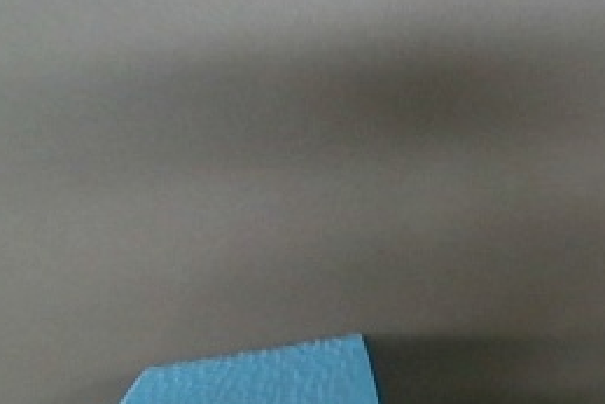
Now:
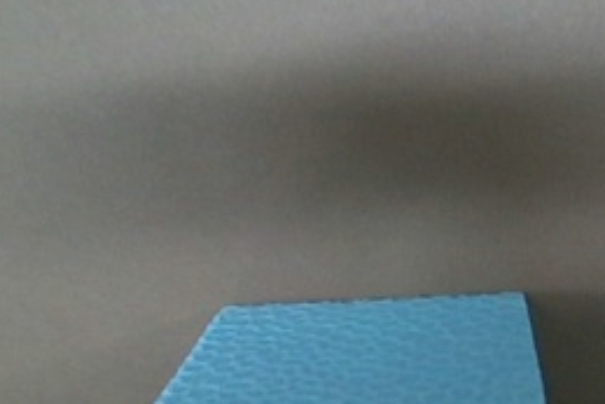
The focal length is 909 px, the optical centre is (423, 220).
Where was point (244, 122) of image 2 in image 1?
[187, 203]
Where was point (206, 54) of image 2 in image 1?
[158, 155]
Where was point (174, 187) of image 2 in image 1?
[135, 250]
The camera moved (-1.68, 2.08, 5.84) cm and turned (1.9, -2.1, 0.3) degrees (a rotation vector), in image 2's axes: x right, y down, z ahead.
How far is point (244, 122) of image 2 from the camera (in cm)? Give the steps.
Match in image 1: (187, 203)
Lens distortion: small
With the camera's turn undone = (187, 203) rotated by (-1.9, 2.1, -0.3) degrees = (222, 234)
Disparity in y = 234 - 122 = 112 px
Pixels from centre = 234 - 220 = 14 px
Depth = (focal length * move down - pixels from centre * move ahead) / disparity = (909 * 2.08 - 14 * 5.84) / 112 = (1890.72 - 81.76) / 112 = 1808.96 / 112 = 16.2 cm
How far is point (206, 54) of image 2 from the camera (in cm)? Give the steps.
Match in image 1: (158, 155)
Lens distortion: small
With the camera's turn undone = (158, 155) rotated by (-1.9, 2.1, -0.3) degrees = (194, 187)
Disparity in y = 187 - 54 = 133 px
Pixels from centre = 187 - 220 = -33 px
Depth = (focal length * move down - pixels from centre * move ahead) / disparity = (909 * 2.08 - (-33) * 5.84) / 133 = (1890.72 - (-192.72)) / 133 = 2083.44 / 133 = 15.7 cm
